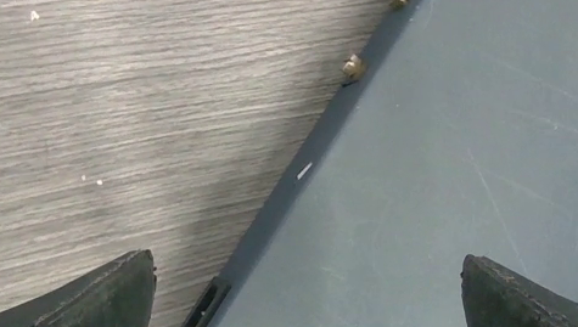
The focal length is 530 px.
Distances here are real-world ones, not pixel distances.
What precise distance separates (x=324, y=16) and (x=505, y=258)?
15.0 centimetres

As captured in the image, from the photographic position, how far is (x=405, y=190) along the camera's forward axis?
9.09 inches

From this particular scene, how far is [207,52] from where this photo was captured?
0.812ft

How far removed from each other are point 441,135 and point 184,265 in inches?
5.17

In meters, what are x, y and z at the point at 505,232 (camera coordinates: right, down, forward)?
(0.106, 0.034, 0.250)

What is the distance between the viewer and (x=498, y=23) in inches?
9.87

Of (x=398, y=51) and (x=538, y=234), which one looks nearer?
(x=398, y=51)

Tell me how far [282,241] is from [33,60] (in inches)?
4.96

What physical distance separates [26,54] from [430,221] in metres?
0.185

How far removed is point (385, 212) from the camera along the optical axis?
0.227m

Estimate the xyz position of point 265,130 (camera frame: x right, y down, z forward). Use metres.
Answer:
(-0.011, -0.015, 0.256)

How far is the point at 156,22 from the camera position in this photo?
24.0cm

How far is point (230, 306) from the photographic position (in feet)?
0.666

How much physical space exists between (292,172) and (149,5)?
0.317 feet

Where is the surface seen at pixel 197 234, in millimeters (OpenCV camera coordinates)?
(-42, 33, 243)

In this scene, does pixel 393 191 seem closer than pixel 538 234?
Yes

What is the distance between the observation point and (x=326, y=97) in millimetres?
267

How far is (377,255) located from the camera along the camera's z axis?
0.225 m

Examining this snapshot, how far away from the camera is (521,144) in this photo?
0.835 feet

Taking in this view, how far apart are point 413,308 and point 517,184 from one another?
0.082m
